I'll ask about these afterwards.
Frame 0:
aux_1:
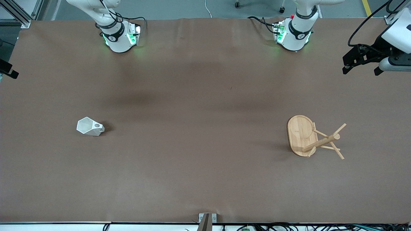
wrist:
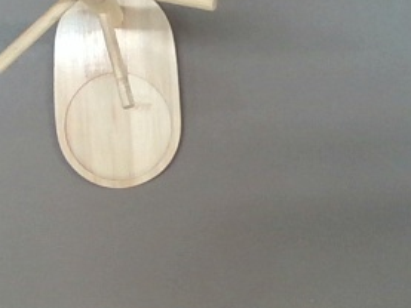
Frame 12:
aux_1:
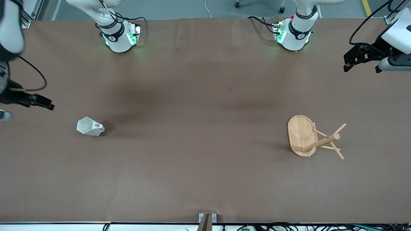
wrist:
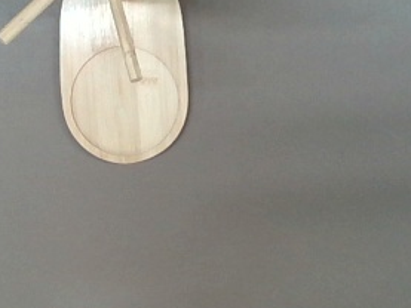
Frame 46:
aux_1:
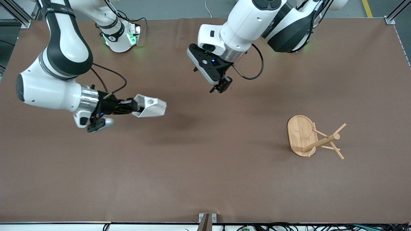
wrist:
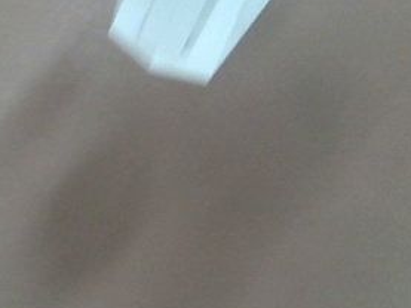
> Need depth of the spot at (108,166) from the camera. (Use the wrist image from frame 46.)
The spot at (108,166) sits 0.571 m from the camera.
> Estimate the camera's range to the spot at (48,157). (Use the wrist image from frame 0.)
The estimated depth of the spot at (48,157) from the camera is 0.633 m.
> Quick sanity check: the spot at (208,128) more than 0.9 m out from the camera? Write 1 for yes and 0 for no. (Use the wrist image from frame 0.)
0
